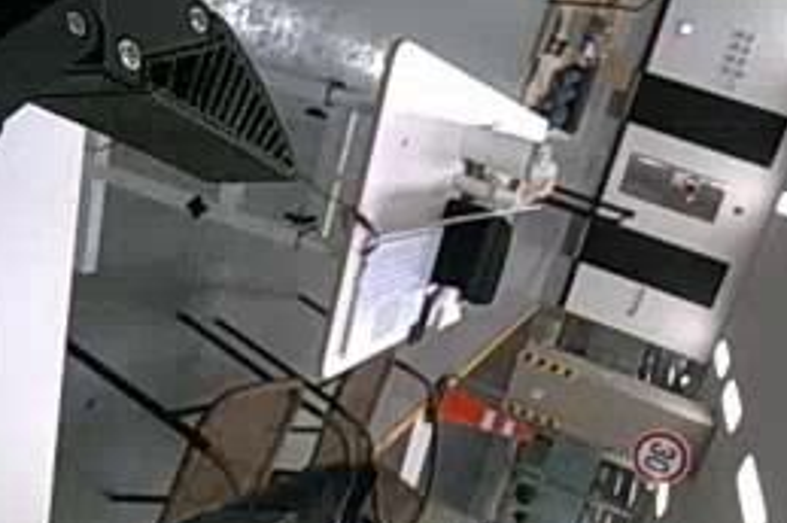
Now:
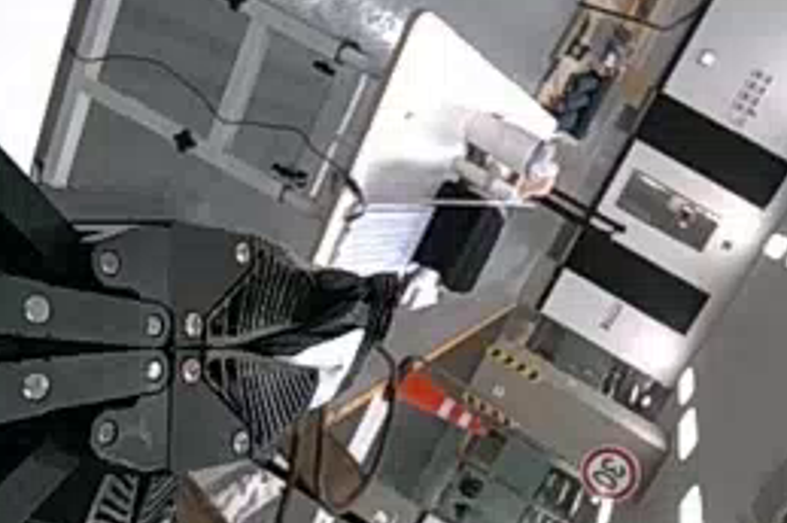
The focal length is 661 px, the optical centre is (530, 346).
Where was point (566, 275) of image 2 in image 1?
[583, 269]
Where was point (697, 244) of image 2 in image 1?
[708, 215]
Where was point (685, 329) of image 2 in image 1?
[710, 302]
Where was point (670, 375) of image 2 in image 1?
[703, 351]
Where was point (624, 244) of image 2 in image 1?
[635, 229]
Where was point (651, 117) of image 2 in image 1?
[640, 97]
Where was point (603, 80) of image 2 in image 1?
[586, 71]
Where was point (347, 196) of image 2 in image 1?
[359, 231]
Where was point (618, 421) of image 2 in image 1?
[660, 404]
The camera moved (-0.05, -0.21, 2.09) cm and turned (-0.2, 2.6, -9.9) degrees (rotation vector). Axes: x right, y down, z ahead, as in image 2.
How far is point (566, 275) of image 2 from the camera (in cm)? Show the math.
In image 1: (583, 269)
Lens distortion: small
With the camera's turn undone = (583, 269) rotated by (0.2, -2.6, 9.9) degrees = (566, 275)
Shift in x = 566 - 566 = 0 px, too small to triangulate
Estimated depth ~ 900.0 cm
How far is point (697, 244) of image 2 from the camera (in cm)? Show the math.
In image 1: (708, 215)
Lens distortion: small
With the camera's turn undone = (708, 215) rotated by (0.2, -2.6, 9.9) degrees = (696, 244)
Shift in x = 696 - 697 = -1 px, too small to triangulate
Estimated depth ~ 863.7 cm
